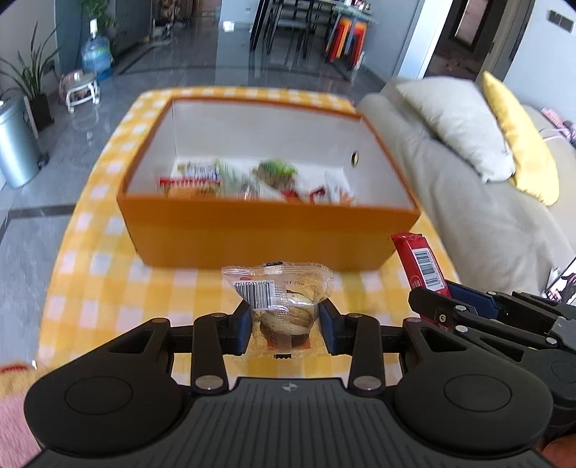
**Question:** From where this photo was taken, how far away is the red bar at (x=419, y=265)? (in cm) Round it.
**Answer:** 18

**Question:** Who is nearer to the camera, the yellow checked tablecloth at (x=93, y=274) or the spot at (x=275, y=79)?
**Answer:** yellow checked tablecloth at (x=93, y=274)

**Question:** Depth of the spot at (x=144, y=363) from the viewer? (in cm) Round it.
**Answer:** 6

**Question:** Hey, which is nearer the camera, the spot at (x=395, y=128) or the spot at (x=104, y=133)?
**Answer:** spot at (x=395, y=128)

